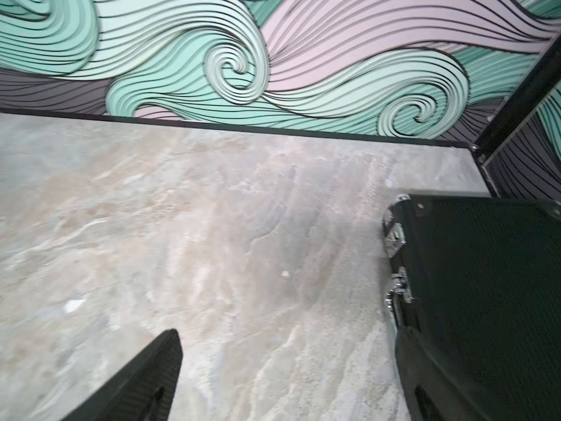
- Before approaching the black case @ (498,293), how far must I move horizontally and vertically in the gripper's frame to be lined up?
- 21.2 cm to the right and 8.8 cm down
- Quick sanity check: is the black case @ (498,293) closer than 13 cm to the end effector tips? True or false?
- false
